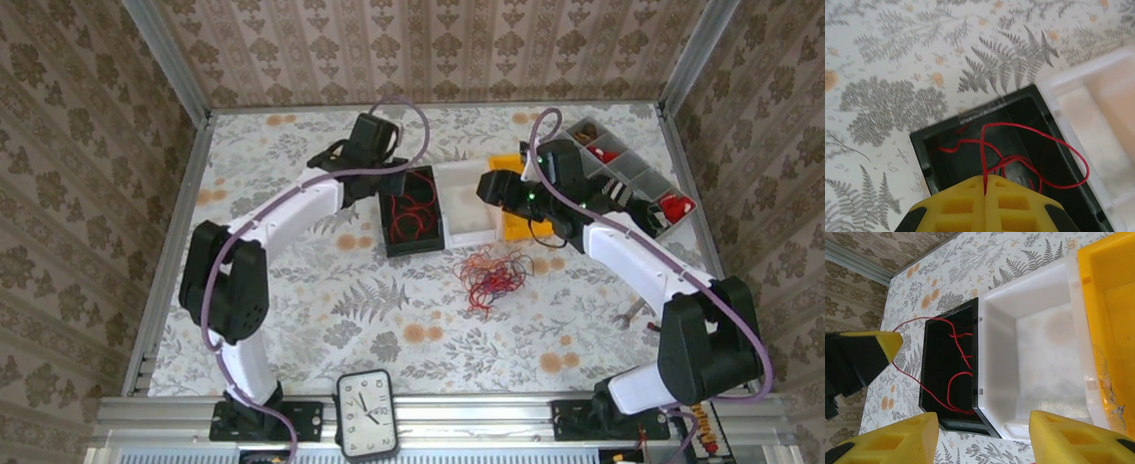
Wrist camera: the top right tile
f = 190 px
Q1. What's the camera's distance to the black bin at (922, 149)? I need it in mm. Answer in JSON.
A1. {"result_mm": 151}

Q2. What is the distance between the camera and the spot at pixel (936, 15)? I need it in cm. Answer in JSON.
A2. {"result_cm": 27.4}

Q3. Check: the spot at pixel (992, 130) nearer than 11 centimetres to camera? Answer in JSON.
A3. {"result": false}

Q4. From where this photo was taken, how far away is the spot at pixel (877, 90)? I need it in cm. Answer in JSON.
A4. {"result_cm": 23.8}

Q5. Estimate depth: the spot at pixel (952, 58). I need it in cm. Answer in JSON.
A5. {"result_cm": 25.9}

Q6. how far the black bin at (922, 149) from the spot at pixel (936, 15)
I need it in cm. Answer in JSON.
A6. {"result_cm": 21.5}

